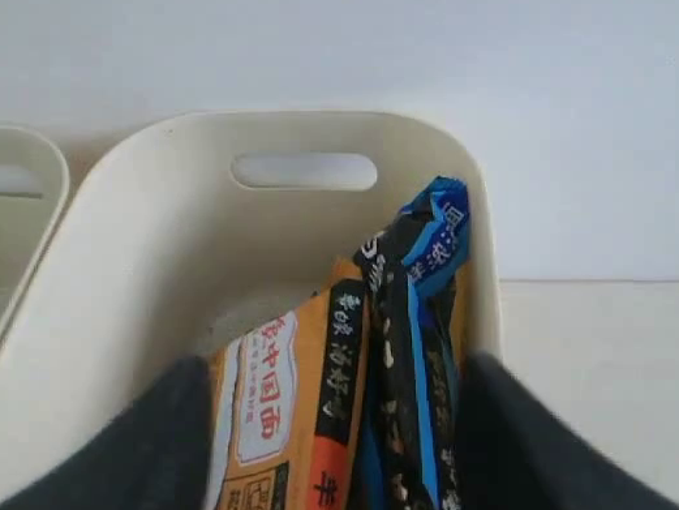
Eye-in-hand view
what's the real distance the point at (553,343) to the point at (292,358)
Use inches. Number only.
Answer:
6.9
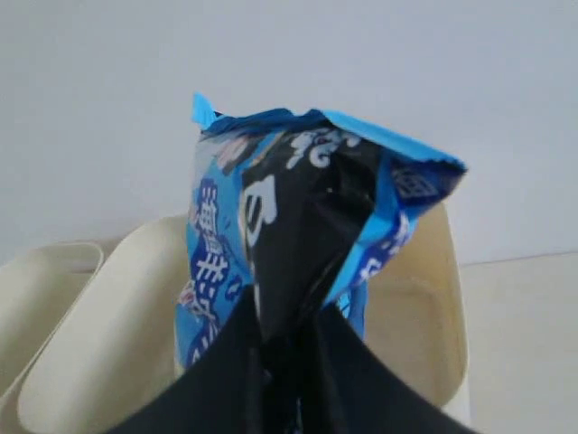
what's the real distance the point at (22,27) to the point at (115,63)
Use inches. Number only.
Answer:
3.4
